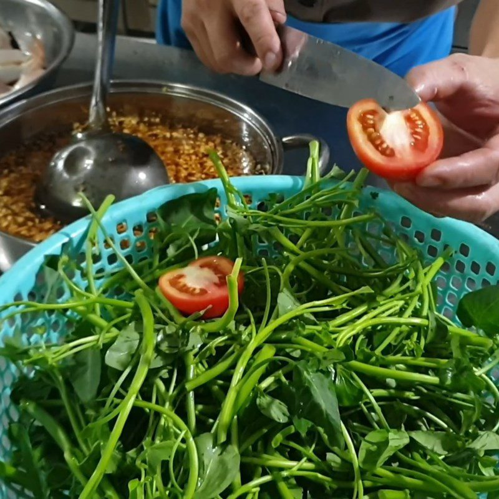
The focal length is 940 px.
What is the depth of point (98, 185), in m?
0.939
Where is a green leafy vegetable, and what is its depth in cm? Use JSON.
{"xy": [317, 400], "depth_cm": 62.5}
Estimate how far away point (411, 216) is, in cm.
80.0
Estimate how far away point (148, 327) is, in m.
0.662
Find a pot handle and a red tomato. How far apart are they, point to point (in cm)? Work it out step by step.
Pot handle: pixel (304, 143), depth ≈ 95.1 cm
Red tomato: pixel (394, 138), depth ≈ 68.0 cm
Offset across the image ≈ 5.6 cm
Depth offset = 95.1 - 68.0 = 27.1 cm
Distance = sqrt(offset across the image^2 + depth offset^2) = sqrt(5.6^2 + 27.1^2) = 27.7 cm
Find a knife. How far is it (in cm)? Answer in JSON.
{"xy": [335, 74], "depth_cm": 71.2}
